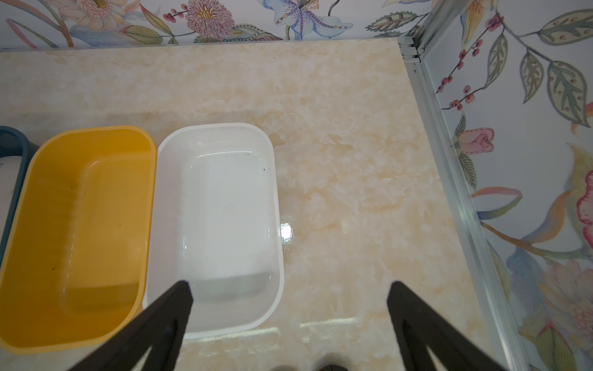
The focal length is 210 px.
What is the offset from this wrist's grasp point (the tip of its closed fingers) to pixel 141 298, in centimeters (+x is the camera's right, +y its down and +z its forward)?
(-16.6, 7.5, 13.7)

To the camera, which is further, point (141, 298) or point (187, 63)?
point (187, 63)

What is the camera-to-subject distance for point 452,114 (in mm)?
442

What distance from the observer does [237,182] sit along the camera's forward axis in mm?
343

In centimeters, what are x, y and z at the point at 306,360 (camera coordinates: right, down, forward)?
(2.3, 23.0, 28.0)

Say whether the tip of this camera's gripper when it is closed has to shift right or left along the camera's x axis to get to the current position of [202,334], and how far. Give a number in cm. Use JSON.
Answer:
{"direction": "left", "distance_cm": 9.6}

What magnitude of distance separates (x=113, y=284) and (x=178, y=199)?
136 mm

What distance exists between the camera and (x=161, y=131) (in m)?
0.366

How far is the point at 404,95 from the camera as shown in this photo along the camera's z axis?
0.415m

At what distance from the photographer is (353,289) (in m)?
0.308

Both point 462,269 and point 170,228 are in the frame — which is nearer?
point 170,228

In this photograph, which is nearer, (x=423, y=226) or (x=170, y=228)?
(x=170, y=228)

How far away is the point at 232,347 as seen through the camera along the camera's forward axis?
0.918 ft

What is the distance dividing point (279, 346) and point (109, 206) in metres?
0.317

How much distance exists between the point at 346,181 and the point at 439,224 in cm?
16.5

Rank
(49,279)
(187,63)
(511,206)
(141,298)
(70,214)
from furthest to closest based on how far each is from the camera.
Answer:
(187,63), (511,206), (70,214), (49,279), (141,298)

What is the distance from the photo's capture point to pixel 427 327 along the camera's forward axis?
0.231 ft

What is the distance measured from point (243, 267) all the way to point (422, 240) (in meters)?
0.285

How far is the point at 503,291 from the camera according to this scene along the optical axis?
360 mm

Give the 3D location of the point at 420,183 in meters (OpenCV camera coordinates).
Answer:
(0.229, 0.009, 0.363)

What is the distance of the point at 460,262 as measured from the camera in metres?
0.326

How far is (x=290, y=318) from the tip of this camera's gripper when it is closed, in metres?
0.240

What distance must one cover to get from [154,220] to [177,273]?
0.278 ft

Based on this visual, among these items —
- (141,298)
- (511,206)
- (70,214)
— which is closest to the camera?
(141,298)

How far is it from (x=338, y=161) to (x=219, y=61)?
0.300 meters

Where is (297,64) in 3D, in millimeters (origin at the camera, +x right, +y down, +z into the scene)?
(16, -217, 425)

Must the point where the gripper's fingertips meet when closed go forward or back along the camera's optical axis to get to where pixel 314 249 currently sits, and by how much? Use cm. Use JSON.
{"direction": "forward", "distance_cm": 22.7}
